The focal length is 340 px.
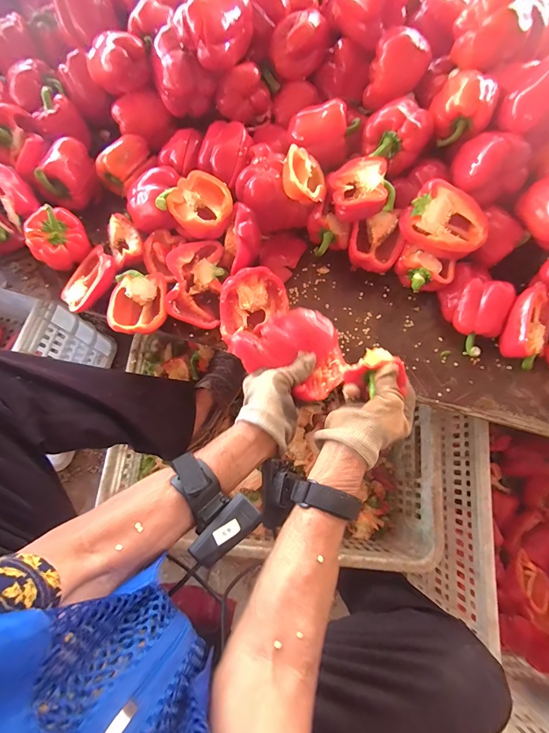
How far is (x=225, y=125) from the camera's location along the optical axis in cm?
53.6

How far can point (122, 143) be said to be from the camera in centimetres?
53.7

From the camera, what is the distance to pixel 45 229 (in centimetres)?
48.8

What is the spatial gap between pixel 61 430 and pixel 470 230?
0.593m

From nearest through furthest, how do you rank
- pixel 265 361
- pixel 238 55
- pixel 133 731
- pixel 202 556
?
pixel 133 731
pixel 202 556
pixel 265 361
pixel 238 55

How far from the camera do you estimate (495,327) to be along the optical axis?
1.585ft

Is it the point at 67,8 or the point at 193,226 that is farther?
the point at 67,8

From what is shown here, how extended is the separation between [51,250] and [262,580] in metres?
0.504

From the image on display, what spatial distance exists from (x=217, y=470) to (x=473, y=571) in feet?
1.518

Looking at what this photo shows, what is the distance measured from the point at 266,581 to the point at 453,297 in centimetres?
46.1

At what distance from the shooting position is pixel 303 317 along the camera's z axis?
44.9 centimetres

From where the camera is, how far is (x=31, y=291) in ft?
1.740

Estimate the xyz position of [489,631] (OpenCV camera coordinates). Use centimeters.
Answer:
(28.9, 35.6, 46.4)

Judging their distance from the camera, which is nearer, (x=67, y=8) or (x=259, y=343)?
(x=259, y=343)

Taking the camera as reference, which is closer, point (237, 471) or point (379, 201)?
point (237, 471)

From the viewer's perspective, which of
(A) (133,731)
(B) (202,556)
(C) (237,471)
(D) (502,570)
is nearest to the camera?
(A) (133,731)

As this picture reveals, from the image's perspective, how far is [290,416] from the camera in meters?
0.399

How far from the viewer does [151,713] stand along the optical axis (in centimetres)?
21.0

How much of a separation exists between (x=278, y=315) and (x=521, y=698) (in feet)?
2.338

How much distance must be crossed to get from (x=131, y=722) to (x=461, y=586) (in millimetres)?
555

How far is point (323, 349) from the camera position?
0.454 m

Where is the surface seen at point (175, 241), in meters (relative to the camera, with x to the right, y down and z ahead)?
(-0.153, -0.193, 0.533)

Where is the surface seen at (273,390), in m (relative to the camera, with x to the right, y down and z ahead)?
(-0.001, 0.028, 0.399)
